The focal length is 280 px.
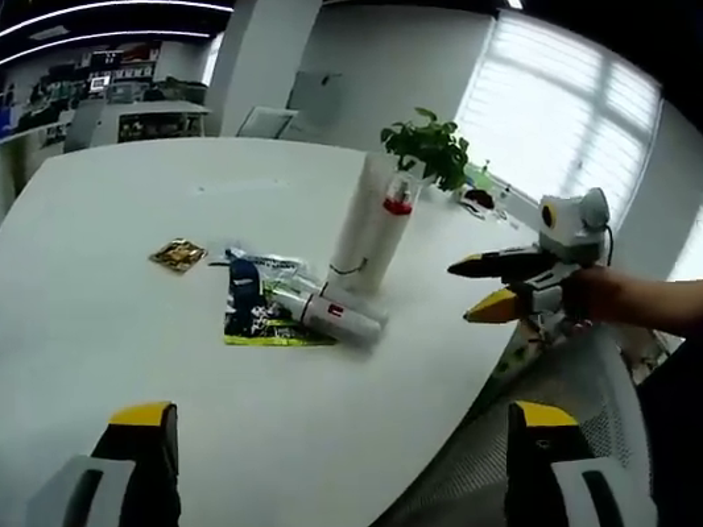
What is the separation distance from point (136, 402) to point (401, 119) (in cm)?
302.4

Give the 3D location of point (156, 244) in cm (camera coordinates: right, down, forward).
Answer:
(-28.0, -3.2, 32.9)

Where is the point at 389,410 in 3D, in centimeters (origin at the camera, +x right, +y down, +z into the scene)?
(3.8, 14.2, 24.3)

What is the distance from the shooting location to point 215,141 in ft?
2.985

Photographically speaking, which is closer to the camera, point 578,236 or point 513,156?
point 578,236

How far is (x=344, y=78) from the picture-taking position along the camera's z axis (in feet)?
9.397

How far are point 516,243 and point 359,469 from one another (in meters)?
1.147

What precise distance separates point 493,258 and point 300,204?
419mm

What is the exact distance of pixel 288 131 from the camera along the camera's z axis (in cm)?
358.0

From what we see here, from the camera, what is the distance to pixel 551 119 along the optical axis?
171.4cm

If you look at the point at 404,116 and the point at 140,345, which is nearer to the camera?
the point at 140,345

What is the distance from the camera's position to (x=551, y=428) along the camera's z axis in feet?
0.220

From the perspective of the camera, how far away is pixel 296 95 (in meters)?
3.349

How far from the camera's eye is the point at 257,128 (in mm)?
1206

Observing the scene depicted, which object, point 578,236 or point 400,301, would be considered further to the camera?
point 400,301

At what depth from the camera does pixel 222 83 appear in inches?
87.81

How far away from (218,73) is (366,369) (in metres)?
3.293
